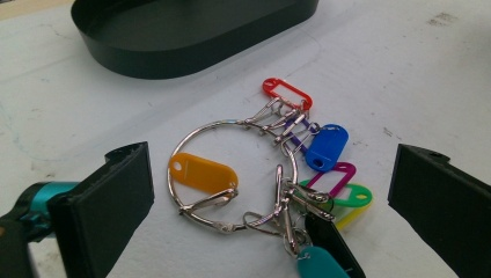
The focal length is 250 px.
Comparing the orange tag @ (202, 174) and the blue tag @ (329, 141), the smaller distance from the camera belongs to the orange tag.
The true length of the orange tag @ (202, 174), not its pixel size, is 4.9 centimetres.
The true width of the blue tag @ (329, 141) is 2.2 centimetres.
